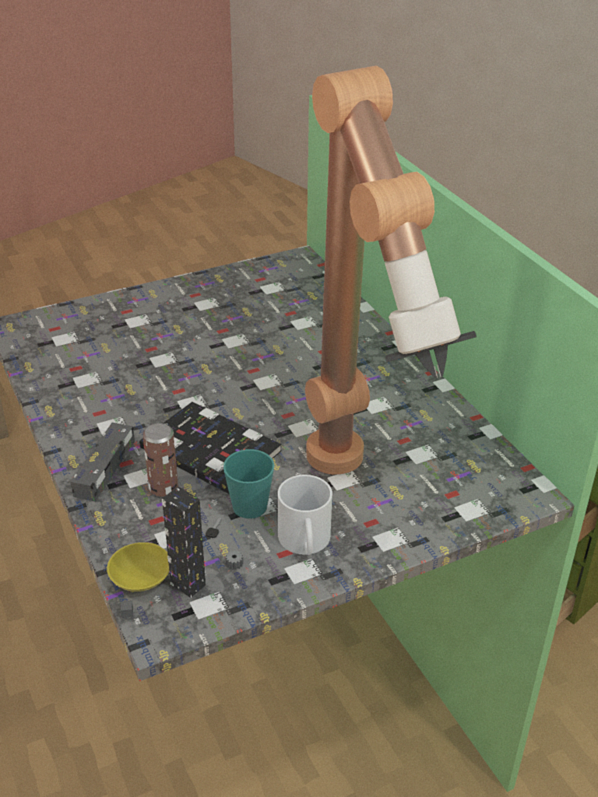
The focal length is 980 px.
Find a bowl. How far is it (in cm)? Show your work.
Location: (138, 567)
Edge pixels: (107, 567), (168, 567)
Size in the image = 168 - 107 = 61 px
Real size ≈ 9.8 cm
Depth = focal length * real size / size in the image = 980 * 9.8 / 61 = 157.4 cm
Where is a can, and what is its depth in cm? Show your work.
Location: (160, 459)
Edge pixels: (145, 461), (175, 458)
Size in the image = sqrt((175 - 145)^2 + (461 - 458)^2) = 30 px
Real size ≈ 5.3 cm
Depth = focal length * real size / size in the image = 980 * 5.3 / 30 = 173.1 cm
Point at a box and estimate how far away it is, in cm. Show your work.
Location: (184, 541)
Edge pixels: (166, 543), (201, 540)
Size in the image = sqrt((201 - 166)^2 + (543 - 540)^2) = 35 px
Real size ≈ 5.6 cm
Depth = focal length * real size / size in the image = 980 * 5.6 / 35 = 156.8 cm
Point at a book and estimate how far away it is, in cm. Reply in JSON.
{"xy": [212, 443], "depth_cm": 186.4}
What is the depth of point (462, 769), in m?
2.362
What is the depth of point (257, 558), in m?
1.654
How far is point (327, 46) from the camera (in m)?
4.358
